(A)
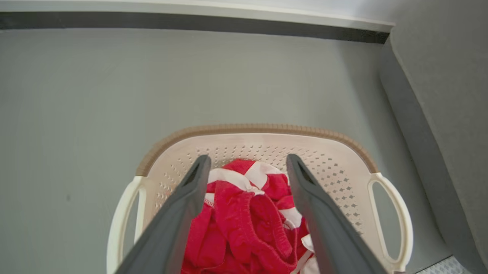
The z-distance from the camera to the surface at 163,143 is 8 inches.
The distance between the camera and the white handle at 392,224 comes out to 15 inches.
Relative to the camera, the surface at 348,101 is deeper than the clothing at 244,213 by 10 inches.
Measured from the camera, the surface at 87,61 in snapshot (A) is 15 inches away.
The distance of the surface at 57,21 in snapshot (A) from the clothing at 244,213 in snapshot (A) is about 22 inches.
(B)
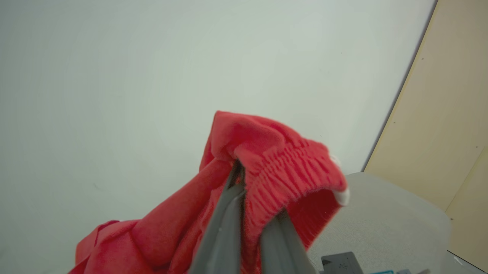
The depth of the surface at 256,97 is 27 inches.
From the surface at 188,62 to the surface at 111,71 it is 7 inches.
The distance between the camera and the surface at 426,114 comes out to 40 inches.
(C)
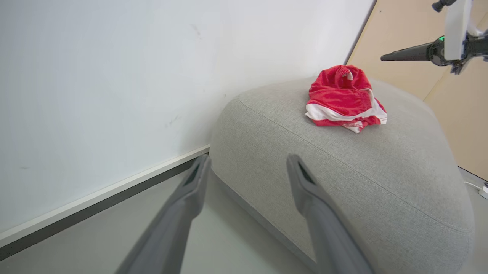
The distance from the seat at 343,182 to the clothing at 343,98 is 6 inches.
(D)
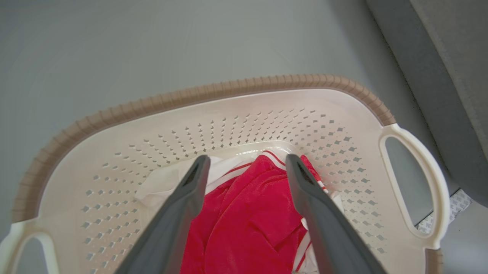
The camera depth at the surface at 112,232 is 7 inches.
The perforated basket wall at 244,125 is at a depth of 8 inches.
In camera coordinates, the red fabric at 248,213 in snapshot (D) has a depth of 9 inches.
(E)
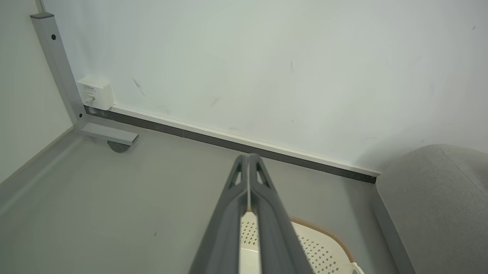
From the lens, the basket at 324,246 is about 17 inches away.
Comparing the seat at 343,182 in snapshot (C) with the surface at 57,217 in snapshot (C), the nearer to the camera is the seat at 343,182 in snapshot (C).
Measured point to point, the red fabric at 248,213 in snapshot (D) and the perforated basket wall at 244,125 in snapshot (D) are 4 inches apart.
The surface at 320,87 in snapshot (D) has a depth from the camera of 7 inches.
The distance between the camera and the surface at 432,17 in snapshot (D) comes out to 10 inches.
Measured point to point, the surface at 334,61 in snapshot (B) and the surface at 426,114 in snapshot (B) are 28 inches apart.
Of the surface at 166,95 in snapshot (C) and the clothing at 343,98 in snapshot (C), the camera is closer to the clothing at 343,98 in snapshot (C).
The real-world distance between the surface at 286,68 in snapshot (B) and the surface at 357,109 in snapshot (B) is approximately 27 inches.
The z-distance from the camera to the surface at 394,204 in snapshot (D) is 7 inches.
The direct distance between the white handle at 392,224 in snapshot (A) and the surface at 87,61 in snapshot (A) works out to 29 inches.
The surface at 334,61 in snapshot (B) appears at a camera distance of 33 inches.
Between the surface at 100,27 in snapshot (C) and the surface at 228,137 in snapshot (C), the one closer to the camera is the surface at 100,27 in snapshot (C).
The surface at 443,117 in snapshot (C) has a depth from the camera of 43 inches.
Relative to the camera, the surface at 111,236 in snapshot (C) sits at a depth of 17 inches.
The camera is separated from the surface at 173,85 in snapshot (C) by 18 inches.
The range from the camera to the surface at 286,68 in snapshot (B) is 28 inches.
